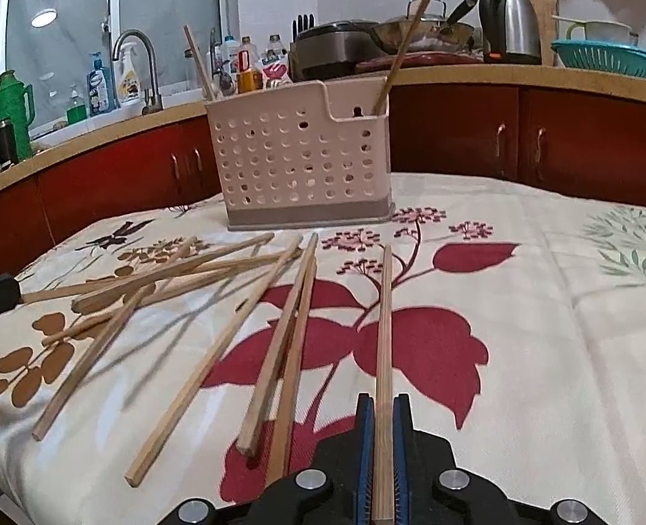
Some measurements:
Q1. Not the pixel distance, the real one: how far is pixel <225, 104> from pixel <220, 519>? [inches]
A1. Approx. 14.6 in

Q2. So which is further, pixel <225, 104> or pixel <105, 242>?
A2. Pixel <105, 242>

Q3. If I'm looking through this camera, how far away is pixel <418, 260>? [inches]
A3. Approx. 11.2 in

